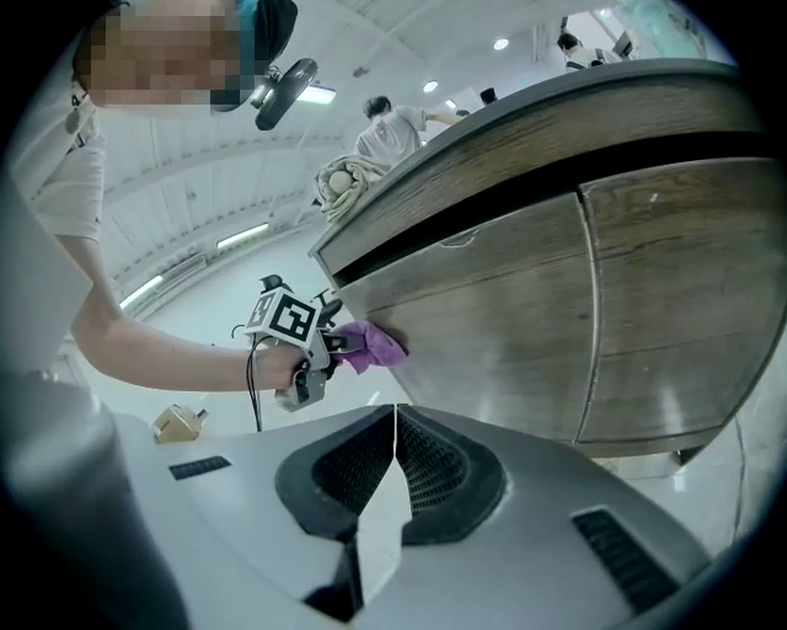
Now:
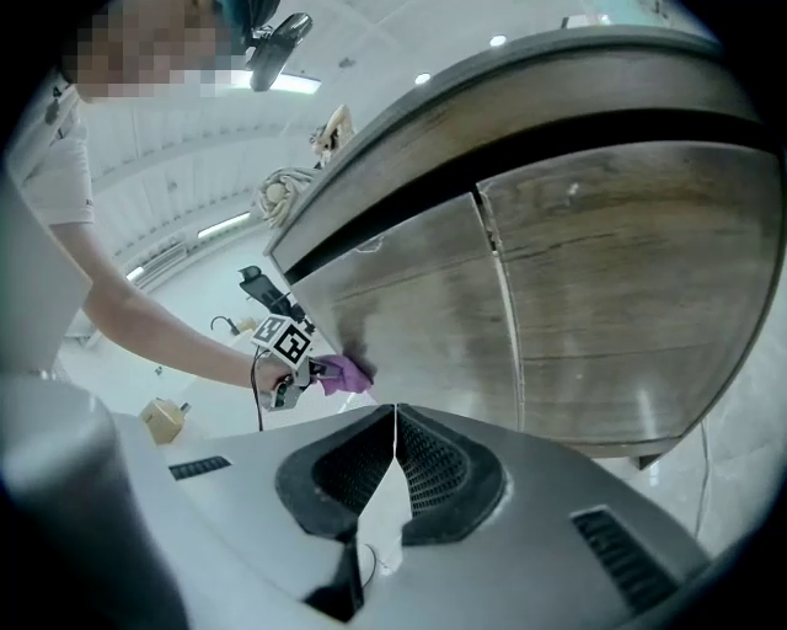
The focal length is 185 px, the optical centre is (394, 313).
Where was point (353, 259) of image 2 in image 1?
[433, 254]
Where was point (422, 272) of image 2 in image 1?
[516, 269]
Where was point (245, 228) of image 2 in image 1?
[263, 239]
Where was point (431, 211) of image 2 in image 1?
[535, 206]
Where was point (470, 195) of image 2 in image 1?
[574, 194]
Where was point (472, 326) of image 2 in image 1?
[559, 324]
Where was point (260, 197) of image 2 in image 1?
[318, 186]
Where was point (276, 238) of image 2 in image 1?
[329, 234]
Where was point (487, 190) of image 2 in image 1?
[589, 192]
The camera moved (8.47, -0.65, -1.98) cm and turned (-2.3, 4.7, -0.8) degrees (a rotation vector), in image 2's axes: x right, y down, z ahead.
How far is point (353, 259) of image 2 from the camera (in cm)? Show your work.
Same point in image 1: (433, 254)
Lens distortion: small
Corrected for the turn = (433, 254) rotated by (2.3, -4.7, 0.8) degrees = (419, 247)
Parallax in x = 419 - 353 = 66 px
Pixels from centre = 419 - 394 = 25 px
Depth = (focal length · move right - pixels from centre · move ahead) / parallax = (185 · 8.47 - 25 · (-1.98)) / 66 = (1566.95 - (-49.5)) / 66 = 1616.45 / 66 = 24.5 cm
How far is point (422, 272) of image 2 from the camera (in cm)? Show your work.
Same point in image 1: (516, 269)
Lens distortion: too large to triangulate
Depth ≈ 20.1 cm
